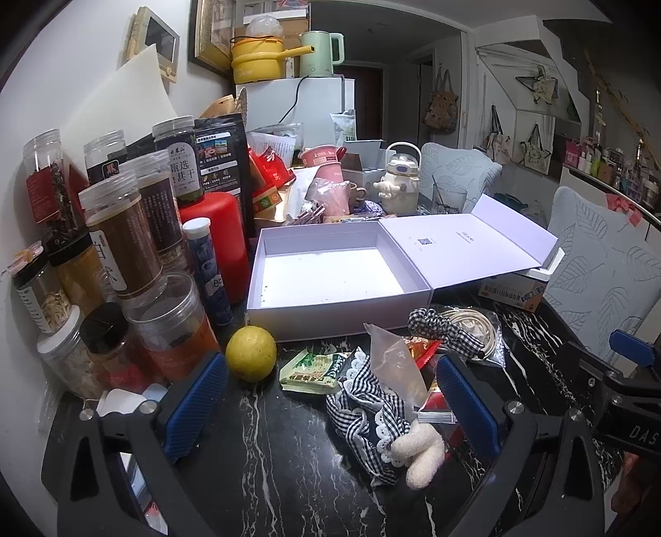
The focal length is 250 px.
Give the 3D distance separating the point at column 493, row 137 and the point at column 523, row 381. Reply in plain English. Straight line: 214.5 cm.
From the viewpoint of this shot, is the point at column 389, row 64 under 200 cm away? No
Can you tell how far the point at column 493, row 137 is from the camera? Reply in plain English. Maybe 152.4 cm.
